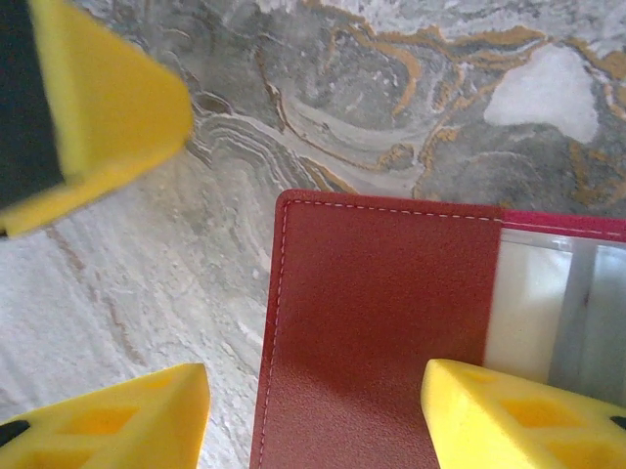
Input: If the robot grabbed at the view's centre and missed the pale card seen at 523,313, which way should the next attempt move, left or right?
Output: right
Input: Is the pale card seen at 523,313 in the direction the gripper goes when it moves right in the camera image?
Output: yes
